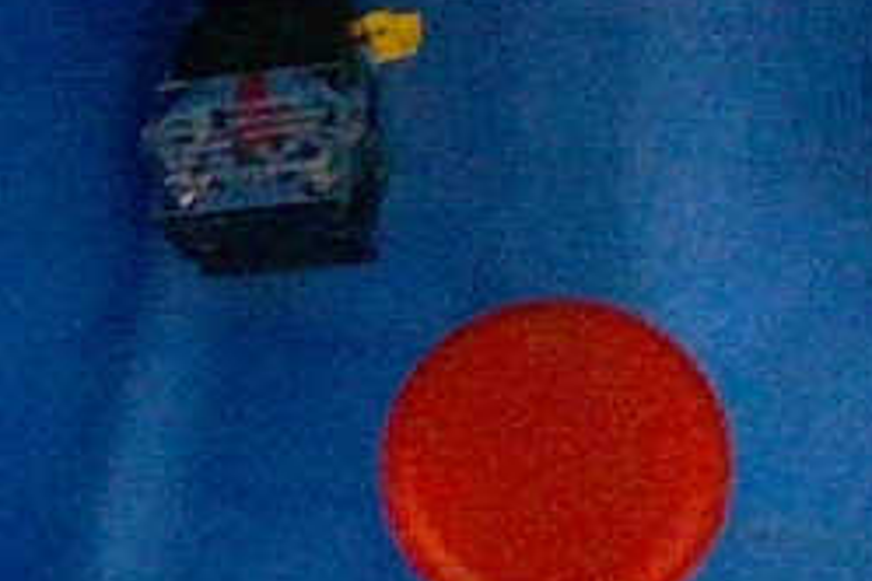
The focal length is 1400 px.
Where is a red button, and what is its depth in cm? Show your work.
Pixel: (558, 463)
Endpoints: (378, 463), (730, 500)
Apparent size = √((730 − 378)² + (500 − 463)²) = 354 px
Physical size ≈ 3.8 cm
Depth = focal length × physical size / apparent size = 1400 × 3.8 / 354 = 15.0 cm
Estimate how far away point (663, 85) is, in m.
0.235
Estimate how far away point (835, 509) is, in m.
0.211
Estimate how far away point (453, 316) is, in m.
0.231
